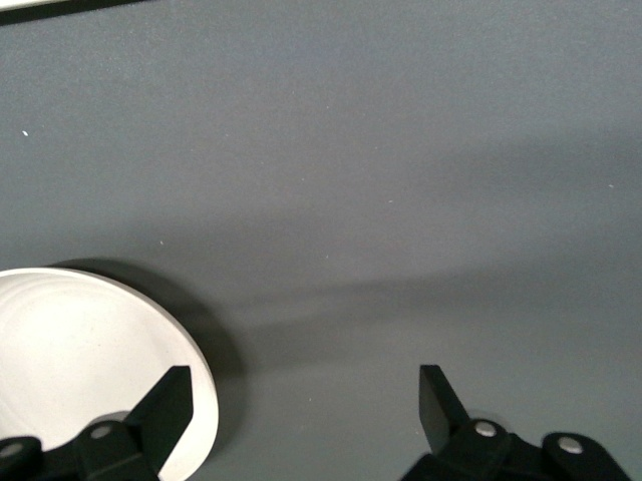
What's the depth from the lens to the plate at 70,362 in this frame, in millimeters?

286 millimeters

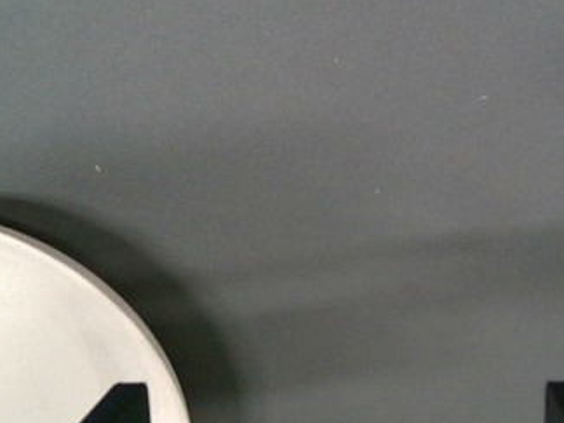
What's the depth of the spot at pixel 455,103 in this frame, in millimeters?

240 millimeters

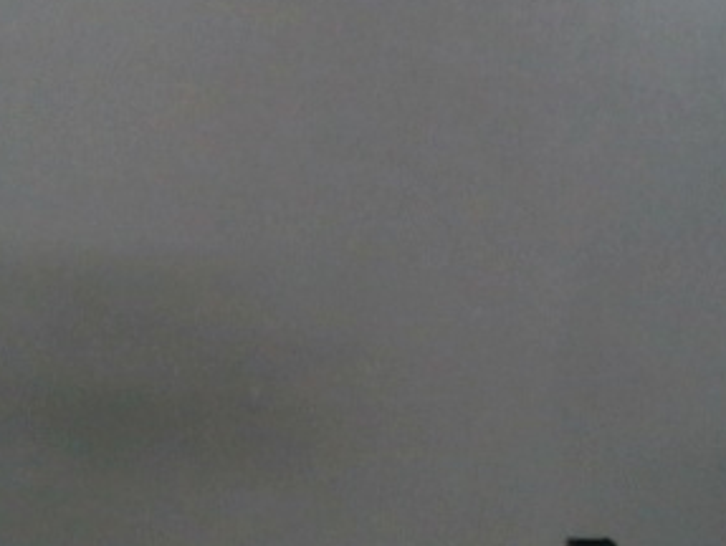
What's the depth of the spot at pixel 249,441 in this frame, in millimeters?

530 millimeters

